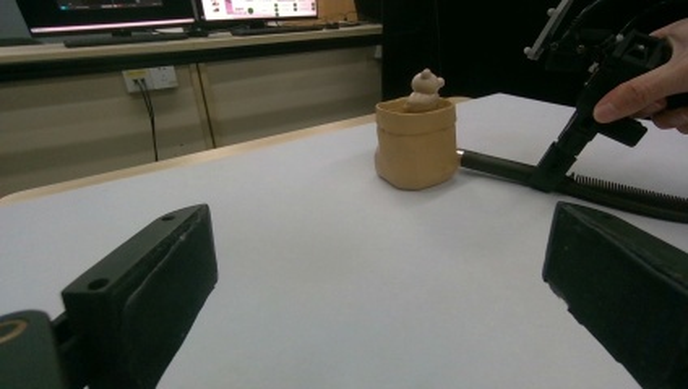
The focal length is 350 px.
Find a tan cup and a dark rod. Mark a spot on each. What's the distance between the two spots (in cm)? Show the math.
Tan cup: at (417, 146), depth ≈ 32.0 cm
Dark rod: at (497, 167), depth ≈ 35.1 cm
Gap across the image ≈ 8.8 cm
Depth gap = 35.1 - 32.0 = 3.1 cm
Distance = √(gap across the image² + depth gap²) = √(8.8² + 3.1²) = 9.3 cm
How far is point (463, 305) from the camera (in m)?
0.211
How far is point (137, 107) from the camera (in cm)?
128.9
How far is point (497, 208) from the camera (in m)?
0.309
